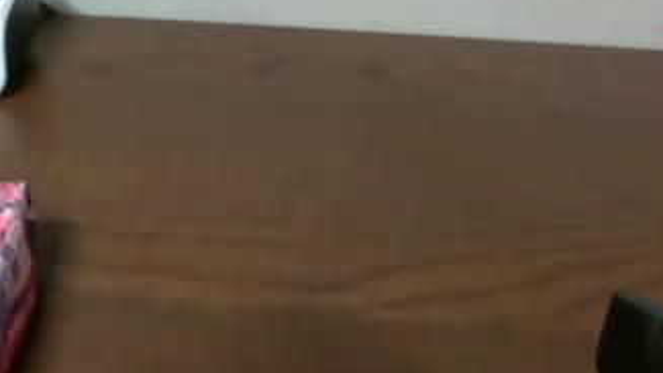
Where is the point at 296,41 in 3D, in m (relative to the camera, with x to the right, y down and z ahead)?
(-0.031, -0.126, 0.570)

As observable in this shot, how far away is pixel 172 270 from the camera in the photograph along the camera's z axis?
33.5 cm

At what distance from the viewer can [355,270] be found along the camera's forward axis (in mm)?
352

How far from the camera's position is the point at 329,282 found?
34.3cm

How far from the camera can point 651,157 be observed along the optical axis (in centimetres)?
47.5

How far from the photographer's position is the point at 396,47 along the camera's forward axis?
58.2 cm

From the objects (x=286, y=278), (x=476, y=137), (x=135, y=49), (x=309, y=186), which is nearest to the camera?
(x=286, y=278)

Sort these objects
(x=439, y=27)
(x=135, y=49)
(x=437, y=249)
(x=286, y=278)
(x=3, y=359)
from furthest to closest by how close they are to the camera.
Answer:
(x=439, y=27) > (x=135, y=49) > (x=437, y=249) > (x=286, y=278) > (x=3, y=359)

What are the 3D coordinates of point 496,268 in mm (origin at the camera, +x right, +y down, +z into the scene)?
(85, 42, 366)

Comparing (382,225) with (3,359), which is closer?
(3,359)

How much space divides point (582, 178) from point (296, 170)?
0.183 metres

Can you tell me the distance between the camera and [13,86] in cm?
45.9

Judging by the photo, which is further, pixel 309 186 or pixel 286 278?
pixel 309 186

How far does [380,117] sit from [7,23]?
10.55 inches

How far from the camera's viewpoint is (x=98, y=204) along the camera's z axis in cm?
36.7

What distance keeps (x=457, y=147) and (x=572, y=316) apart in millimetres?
148

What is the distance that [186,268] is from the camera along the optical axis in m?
0.338

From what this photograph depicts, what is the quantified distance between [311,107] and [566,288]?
21.2 cm

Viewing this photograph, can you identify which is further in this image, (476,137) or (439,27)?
(439,27)

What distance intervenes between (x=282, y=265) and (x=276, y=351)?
5.4cm

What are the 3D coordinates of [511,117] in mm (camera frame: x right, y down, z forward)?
(130, -52, 500)

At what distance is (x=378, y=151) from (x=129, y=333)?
0.688 feet

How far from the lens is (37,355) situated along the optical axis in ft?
0.928
